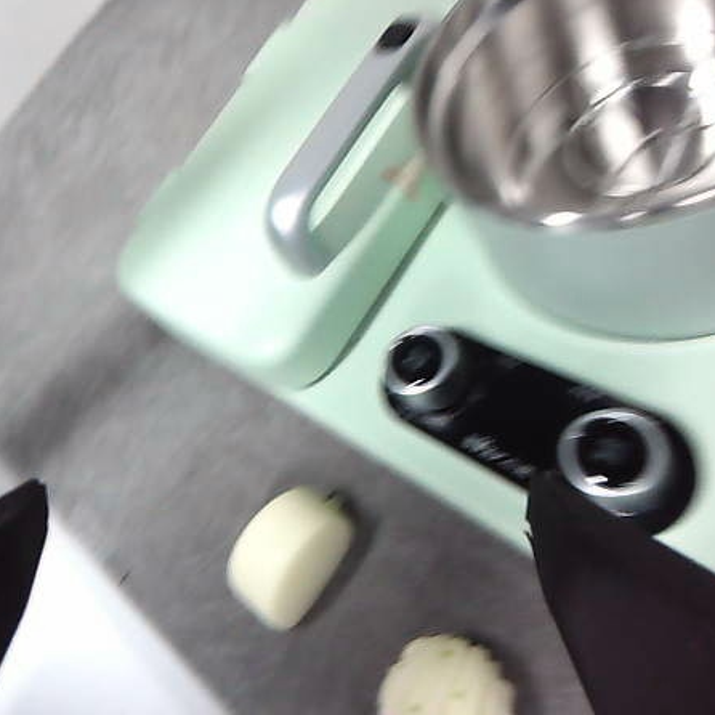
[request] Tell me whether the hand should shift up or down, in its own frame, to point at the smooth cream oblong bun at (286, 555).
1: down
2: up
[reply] 1
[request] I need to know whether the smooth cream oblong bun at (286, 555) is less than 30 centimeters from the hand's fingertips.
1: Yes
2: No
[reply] 1
